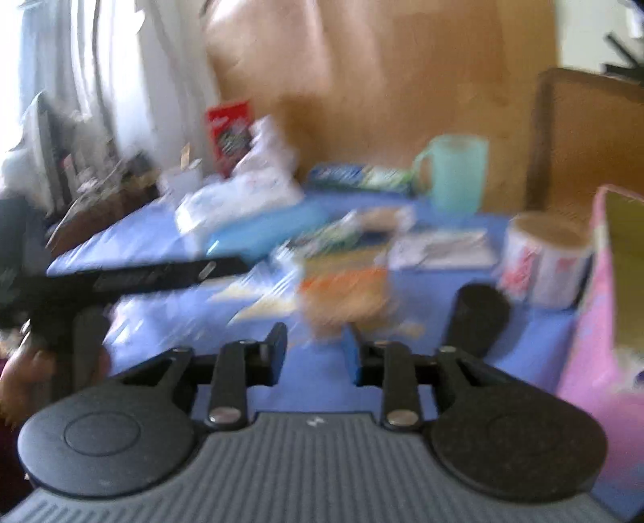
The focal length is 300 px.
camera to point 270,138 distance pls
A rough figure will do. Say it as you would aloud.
Five hundred seven millimetres.
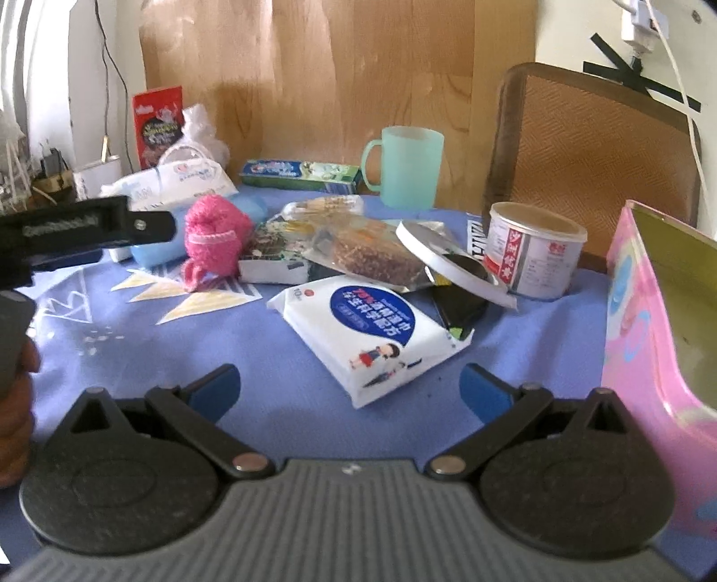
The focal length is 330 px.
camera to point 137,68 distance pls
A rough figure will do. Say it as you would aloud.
Five hundred twenty-two millimetres.
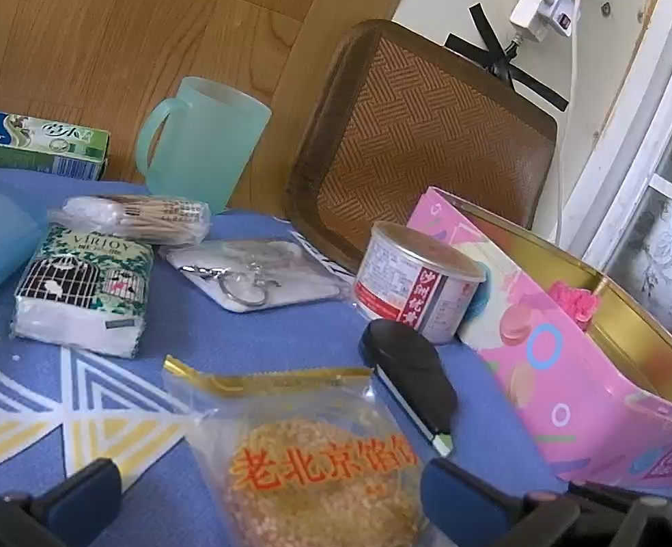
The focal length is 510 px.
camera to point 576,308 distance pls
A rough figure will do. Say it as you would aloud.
Four hundred sixty-six millimetres.
